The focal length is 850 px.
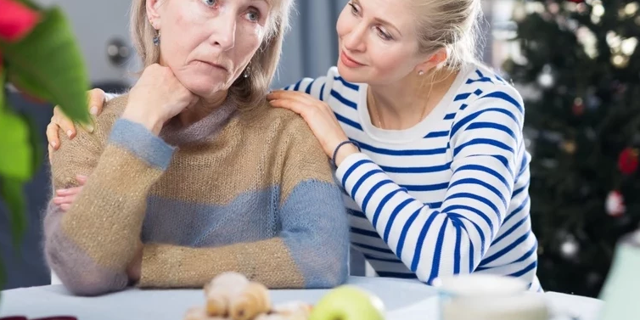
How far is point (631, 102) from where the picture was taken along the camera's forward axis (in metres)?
3.20

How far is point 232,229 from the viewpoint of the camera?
1487 millimetres

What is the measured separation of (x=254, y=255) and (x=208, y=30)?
412mm

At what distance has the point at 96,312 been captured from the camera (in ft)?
3.56

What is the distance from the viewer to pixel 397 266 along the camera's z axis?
5.73 ft

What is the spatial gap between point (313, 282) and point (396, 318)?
28 centimetres

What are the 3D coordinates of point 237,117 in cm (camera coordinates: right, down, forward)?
(-15, -8, 157)

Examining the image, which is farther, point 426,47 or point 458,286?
point 426,47

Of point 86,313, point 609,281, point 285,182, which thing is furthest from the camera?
point 285,182

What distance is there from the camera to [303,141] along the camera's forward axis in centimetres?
154

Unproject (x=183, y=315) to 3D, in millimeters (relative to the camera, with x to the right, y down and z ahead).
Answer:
(-169, 192, 1056)

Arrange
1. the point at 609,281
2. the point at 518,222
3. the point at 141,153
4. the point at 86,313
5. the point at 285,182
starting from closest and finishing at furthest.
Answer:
the point at 609,281, the point at 86,313, the point at 141,153, the point at 285,182, the point at 518,222

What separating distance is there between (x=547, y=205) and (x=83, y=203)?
2.29 metres

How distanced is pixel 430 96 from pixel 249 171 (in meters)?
0.46

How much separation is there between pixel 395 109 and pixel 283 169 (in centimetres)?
35

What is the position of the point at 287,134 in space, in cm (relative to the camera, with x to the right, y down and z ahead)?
(-6, -5, 156)

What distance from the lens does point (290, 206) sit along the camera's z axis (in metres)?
1.46

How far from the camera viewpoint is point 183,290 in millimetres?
1228

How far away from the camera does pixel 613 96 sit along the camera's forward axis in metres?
3.30

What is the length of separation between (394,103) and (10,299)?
35.1 inches

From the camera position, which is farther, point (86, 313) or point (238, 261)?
point (238, 261)

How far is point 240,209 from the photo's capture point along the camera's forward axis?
149 centimetres
